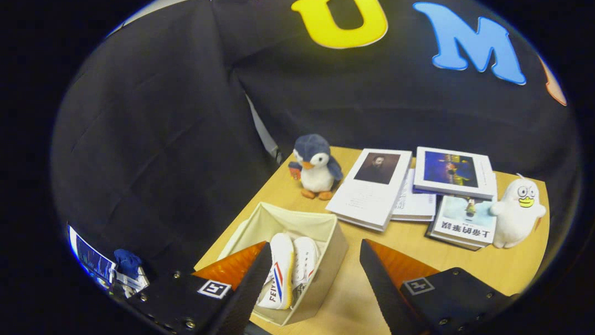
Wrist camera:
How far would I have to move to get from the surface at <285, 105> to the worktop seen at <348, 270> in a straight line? Roughly 31.1 in
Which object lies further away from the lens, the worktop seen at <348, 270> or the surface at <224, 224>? The surface at <224, 224>
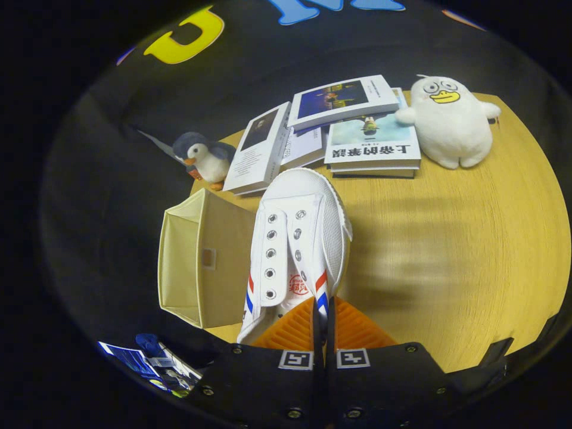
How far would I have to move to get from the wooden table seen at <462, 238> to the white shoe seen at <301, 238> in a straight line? Roughly 10.9 in
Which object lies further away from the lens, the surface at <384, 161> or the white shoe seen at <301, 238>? The surface at <384, 161>
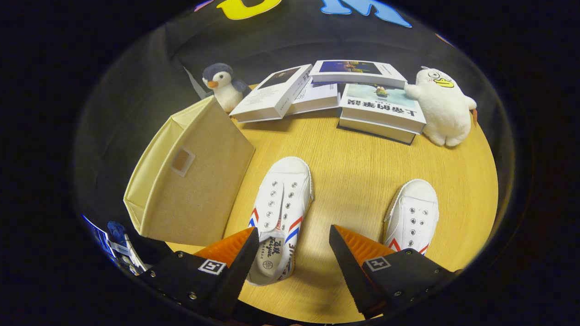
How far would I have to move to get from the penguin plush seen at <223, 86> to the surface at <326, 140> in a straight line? Roughly 13.9 in
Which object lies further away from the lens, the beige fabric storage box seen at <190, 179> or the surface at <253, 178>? The surface at <253, 178>
